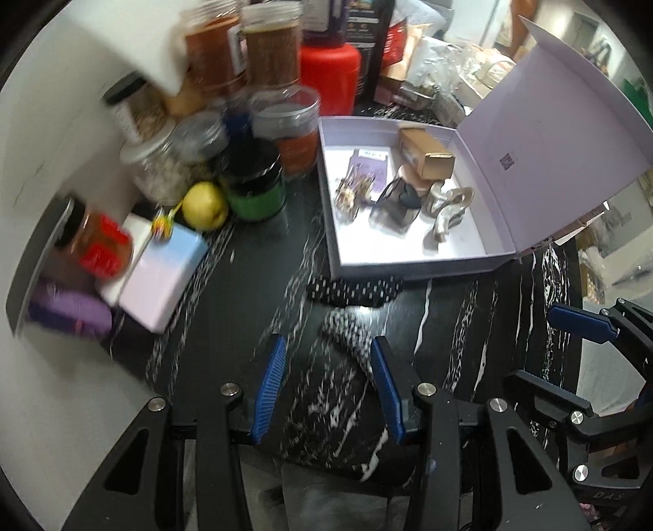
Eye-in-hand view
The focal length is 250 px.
In this image, which is closer: the surface at <374, 404> or the surface at <279, 262>? the surface at <374, 404>
Give me the depth of the surface at <480, 146>. In centimeters, please. 27.0 cm
Is distance camera to the surface at <197, 189> smaller than 20 cm? no
ok so the surface at <298, 411> and the surface at <317, 207>, which one is further away from the camera in this shot the surface at <317, 207>
Distance between the surface at <197, 189> and the surface at <279, 262> please
In centimeters, please. 13.2 cm
How far is the surface at <116, 203> located from the surface at <374, 404> in centimeters? 39.1 cm
